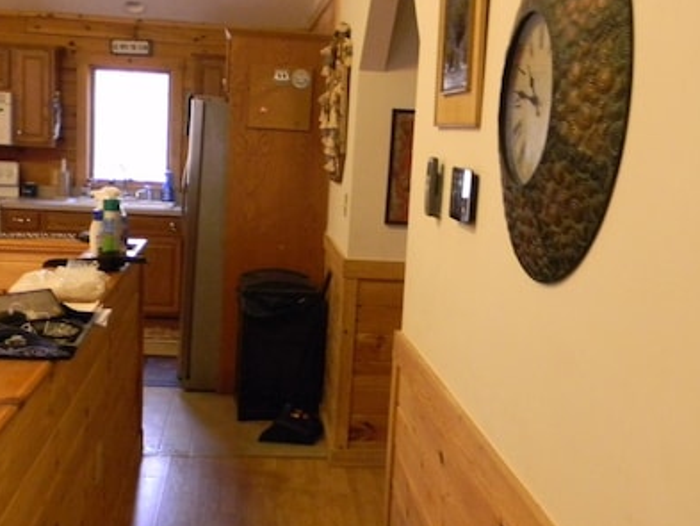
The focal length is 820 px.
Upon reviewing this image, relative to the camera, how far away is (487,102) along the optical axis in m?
1.54

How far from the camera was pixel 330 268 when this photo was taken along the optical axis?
412 cm

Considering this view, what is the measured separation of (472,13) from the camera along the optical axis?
63.3 inches

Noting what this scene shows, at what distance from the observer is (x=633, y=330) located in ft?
3.10

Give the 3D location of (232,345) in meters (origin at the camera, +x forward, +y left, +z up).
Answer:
(4.54, 0.65, -0.46)

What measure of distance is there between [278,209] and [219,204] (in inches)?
14.0

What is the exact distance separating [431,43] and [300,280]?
7.53ft

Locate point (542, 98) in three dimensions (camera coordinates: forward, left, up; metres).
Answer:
(1.23, -0.29, 0.24)

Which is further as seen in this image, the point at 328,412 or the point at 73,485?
the point at 328,412

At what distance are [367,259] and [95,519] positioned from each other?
5.34 feet

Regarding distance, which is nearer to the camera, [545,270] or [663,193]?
[663,193]

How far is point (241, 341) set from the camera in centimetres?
412

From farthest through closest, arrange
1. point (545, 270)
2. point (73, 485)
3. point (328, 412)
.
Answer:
point (328, 412), point (73, 485), point (545, 270)

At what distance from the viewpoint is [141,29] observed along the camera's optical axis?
20.1 ft

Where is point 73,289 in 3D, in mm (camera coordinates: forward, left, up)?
(2155, 732, -71)

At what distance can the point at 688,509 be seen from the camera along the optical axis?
0.81 m

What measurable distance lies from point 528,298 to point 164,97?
547cm

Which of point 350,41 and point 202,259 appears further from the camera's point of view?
point 202,259

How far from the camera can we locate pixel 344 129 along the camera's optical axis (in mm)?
3760

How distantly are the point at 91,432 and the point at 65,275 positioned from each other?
45cm

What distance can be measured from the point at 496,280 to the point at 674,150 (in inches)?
24.0

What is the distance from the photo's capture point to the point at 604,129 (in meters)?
1.01

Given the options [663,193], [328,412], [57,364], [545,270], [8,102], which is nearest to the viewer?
[663,193]
